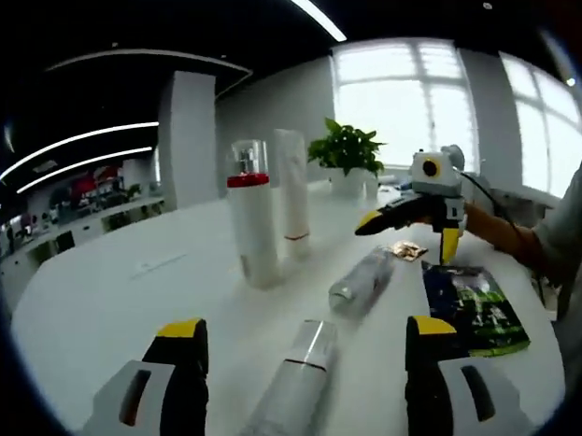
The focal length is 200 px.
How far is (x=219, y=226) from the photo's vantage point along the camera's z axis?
506 mm

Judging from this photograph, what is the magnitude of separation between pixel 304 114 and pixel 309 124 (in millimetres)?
193

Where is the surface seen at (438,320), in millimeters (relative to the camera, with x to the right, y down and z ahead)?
(77, 53, 72)

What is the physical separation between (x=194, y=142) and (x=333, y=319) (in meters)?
2.954

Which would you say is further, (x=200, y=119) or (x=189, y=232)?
(x=200, y=119)

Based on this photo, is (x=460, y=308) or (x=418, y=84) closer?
(x=460, y=308)

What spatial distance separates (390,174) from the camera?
6.629ft

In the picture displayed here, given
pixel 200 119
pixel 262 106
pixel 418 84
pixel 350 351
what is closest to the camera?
pixel 350 351

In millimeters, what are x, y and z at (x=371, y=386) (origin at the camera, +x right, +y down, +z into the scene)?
(52, 112, 88)

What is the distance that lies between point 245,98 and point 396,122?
2.629 m

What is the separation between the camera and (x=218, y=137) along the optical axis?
12.201 ft

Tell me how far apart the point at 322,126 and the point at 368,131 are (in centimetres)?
62.4

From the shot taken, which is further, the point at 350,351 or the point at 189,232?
the point at 189,232

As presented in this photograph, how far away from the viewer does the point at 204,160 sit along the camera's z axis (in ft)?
8.647

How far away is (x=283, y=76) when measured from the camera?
2551 millimetres

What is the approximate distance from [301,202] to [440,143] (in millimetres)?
2255

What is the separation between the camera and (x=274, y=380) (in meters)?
0.083

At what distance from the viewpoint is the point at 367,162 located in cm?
84.2

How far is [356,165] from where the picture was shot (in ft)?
2.732

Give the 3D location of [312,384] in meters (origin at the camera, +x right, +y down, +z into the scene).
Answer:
(0.010, 0.090, 0.079)

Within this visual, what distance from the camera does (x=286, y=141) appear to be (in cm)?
25.6

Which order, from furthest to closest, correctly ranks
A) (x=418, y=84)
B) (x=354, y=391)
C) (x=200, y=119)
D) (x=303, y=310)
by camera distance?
1. (x=200, y=119)
2. (x=418, y=84)
3. (x=303, y=310)
4. (x=354, y=391)

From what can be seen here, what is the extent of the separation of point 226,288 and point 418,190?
30.7 centimetres
